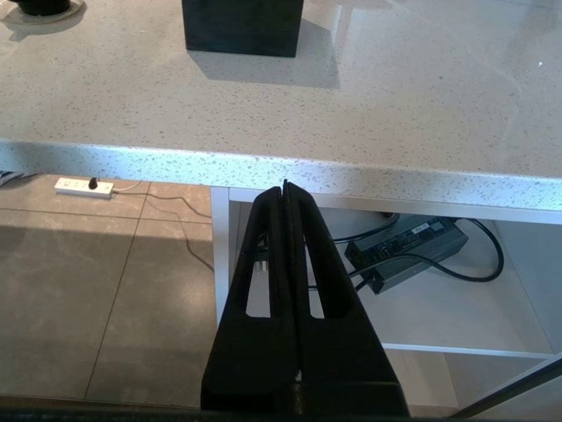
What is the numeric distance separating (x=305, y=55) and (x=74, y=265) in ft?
3.795

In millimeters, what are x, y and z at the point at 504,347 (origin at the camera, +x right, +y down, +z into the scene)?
(390, 240, 685)

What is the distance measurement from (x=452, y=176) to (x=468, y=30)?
247 mm

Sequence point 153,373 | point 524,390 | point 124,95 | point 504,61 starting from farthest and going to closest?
1. point 153,373
2. point 524,390
3. point 504,61
4. point 124,95

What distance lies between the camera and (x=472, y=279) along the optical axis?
2.408 feet

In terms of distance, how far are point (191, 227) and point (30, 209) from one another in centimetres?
61.0

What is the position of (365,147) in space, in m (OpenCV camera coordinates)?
(0.070, -0.054, 0.325)

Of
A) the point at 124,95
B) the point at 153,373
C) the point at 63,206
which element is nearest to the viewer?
the point at 124,95

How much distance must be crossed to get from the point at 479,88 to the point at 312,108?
180mm

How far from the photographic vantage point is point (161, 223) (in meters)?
1.367

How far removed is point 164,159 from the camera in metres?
0.306

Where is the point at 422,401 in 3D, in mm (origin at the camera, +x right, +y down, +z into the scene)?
(388, 525, 1063)

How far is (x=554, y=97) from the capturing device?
1.310 ft

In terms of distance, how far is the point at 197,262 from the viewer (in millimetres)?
1294

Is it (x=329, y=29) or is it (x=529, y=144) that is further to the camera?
(x=329, y=29)

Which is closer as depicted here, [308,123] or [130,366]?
[308,123]

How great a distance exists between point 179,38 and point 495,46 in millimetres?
362

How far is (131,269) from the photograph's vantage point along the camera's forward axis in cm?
124.6

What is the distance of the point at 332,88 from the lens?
1.207 feet

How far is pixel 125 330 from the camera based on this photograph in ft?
3.678

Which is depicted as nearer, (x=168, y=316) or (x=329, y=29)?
(x=329, y=29)

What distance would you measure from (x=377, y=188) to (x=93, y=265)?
46.00 inches

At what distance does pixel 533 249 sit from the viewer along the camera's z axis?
0.727 m
